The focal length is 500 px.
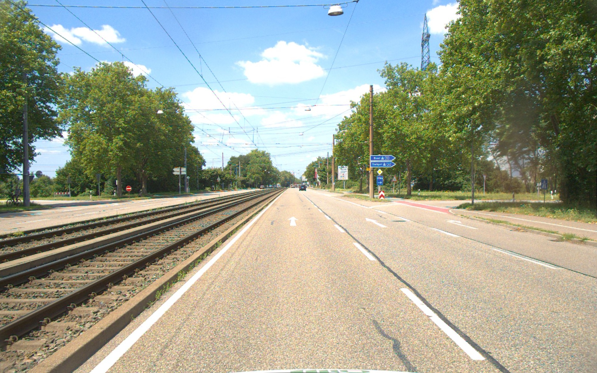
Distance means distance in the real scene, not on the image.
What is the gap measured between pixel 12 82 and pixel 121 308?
45.7 meters

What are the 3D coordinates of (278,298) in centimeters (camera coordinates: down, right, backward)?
(148, -34, -677)

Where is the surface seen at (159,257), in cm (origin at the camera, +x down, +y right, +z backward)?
(148, -301, -1052)

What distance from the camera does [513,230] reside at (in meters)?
17.9

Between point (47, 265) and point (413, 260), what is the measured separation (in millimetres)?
6982

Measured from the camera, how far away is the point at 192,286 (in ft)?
24.6

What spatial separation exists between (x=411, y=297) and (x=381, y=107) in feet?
160

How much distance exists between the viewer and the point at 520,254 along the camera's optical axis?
11502 millimetres

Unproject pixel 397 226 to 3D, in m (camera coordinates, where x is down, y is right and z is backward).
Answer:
(1.55, 3.54, -18.92)

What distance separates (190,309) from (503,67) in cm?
2297

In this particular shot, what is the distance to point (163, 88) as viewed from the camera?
77236 millimetres

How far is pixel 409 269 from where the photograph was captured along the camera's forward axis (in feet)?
30.3

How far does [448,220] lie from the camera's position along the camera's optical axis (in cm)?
2225

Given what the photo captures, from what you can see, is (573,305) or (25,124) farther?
(25,124)

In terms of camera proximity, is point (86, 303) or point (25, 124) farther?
point (25, 124)

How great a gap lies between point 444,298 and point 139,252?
25.0 feet

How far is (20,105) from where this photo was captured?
142 feet

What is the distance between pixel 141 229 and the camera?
644 inches

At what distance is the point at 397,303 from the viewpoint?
651 cm

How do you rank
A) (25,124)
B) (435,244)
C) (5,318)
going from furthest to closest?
(25,124) > (435,244) > (5,318)

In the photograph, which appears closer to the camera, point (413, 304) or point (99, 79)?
point (413, 304)

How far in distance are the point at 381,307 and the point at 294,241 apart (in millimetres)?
7197

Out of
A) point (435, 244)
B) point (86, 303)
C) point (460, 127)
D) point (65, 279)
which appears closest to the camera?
point (86, 303)
